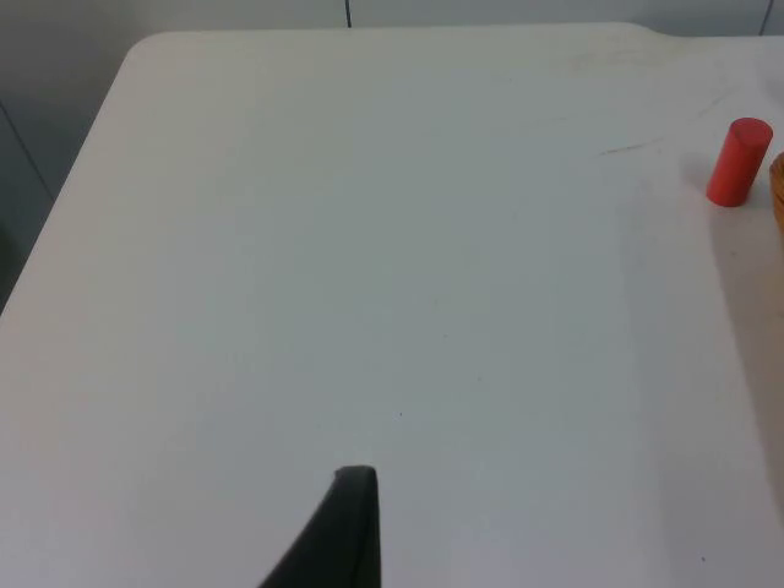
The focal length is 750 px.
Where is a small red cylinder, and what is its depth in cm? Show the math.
Location: (750, 135)
Endpoints: (723, 205), (755, 119)
Apparent span = sqrt((755 - 723)^2 + (205 - 119)^2) = 92 px
Physical span ≈ 6.5 cm
Depth = focal length * physical span / apparent span = 750 * 6.5 / 92 = 53.0 cm
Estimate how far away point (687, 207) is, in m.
0.577
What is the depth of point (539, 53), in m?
0.734
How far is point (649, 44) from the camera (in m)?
0.732
